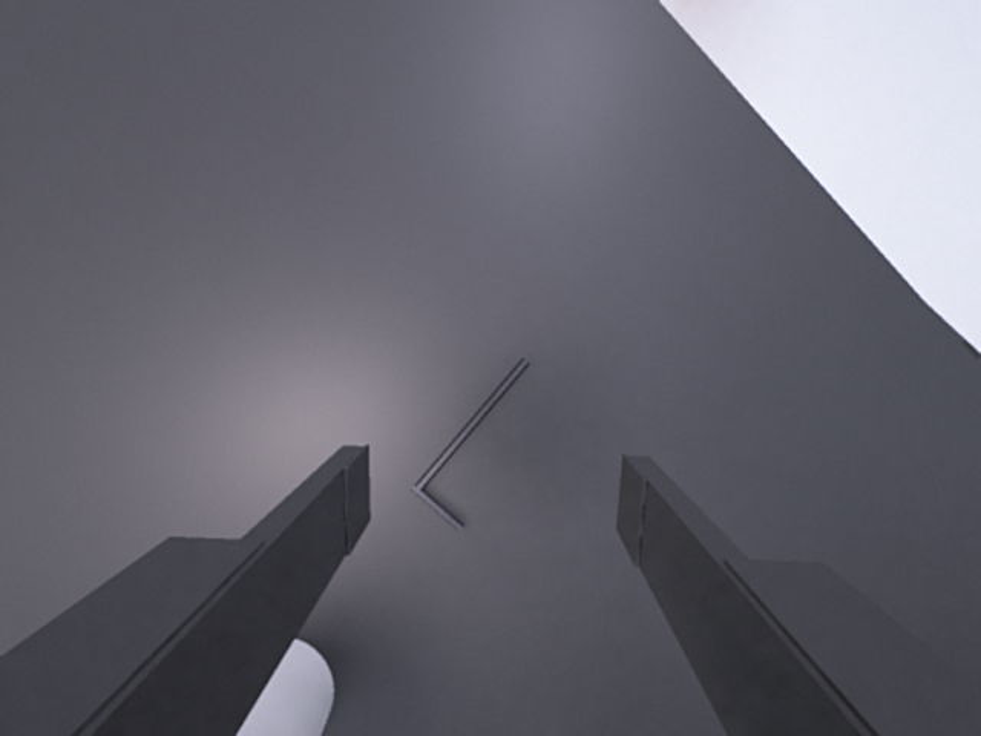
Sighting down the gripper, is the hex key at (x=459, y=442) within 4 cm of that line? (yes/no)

Yes

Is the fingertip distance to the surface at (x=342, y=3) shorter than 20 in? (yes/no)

Yes

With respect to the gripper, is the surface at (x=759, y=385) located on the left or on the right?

Pretty sure it's right.

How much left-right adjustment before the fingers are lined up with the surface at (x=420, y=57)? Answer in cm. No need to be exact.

Roughly 3 cm to the left.

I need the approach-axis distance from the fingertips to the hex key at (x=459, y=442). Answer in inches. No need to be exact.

Around 2 in forward.

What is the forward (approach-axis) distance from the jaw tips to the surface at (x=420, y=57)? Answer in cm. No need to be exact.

9 cm from the fingertips.

